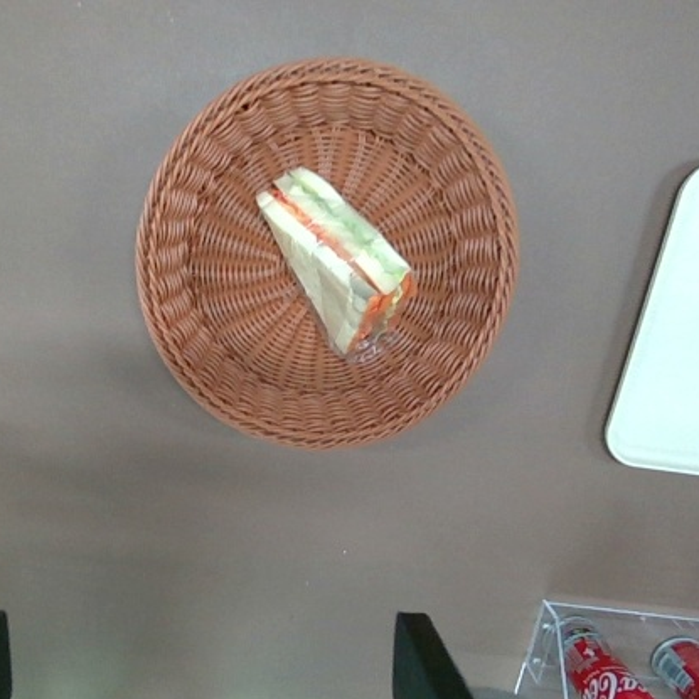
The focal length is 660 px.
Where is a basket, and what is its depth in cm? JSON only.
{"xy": [201, 337], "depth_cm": 55.2}
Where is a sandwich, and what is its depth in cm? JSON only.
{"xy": [334, 260], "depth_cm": 45.1}
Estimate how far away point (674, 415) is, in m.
0.580
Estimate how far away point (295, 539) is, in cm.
62.7
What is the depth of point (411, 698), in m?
0.130
